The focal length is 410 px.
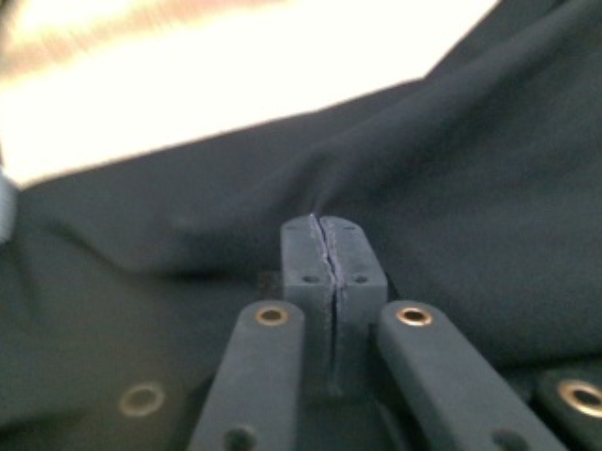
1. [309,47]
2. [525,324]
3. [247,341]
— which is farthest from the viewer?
[309,47]

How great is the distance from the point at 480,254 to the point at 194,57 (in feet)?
0.479

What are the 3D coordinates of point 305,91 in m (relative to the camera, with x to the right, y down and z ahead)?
(0.002, -0.057, 0.173)

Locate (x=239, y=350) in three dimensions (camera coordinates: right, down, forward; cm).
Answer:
(-0.9, 1.9, 6.2)

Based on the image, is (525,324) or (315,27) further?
(315,27)

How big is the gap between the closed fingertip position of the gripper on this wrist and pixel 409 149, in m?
0.056

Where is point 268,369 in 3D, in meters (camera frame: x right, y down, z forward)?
(-0.005, 0.021, 0.058)

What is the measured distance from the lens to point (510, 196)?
0.144 metres

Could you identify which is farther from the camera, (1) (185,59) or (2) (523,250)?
(1) (185,59)

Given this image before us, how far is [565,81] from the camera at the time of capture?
160mm

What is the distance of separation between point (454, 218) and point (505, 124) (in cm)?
4.3

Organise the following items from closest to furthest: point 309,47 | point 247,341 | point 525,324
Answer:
point 247,341 → point 525,324 → point 309,47

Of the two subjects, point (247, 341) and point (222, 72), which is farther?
point (222, 72)

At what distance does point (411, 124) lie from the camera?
141mm

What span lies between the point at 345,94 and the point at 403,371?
0.133 metres

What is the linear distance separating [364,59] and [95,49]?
12.8cm

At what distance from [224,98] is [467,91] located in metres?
0.096

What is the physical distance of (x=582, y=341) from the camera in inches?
4.55

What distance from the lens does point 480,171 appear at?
5.91 inches

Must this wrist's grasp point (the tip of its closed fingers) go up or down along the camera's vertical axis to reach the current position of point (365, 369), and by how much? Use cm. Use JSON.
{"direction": "down", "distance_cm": 2.3}

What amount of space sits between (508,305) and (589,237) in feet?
0.111

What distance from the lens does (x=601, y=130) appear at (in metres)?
0.150

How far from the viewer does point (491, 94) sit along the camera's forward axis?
0.149 m

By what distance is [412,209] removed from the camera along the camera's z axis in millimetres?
144

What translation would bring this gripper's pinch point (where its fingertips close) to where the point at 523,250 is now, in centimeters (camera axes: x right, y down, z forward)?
(6.5, 0.1, 1.6)

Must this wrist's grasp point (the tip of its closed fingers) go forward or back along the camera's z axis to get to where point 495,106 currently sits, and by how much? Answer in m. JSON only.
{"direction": "forward", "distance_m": 0.039}

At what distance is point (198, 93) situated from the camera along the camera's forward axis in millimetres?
178
